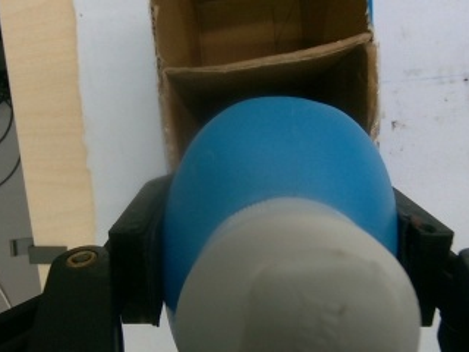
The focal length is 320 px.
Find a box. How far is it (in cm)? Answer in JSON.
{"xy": [242, 49], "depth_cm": 30.0}
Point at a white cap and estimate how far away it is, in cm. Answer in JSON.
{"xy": [296, 286], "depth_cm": 5.0}
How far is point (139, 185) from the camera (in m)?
0.33
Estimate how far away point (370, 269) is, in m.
0.05
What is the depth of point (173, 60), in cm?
17.2
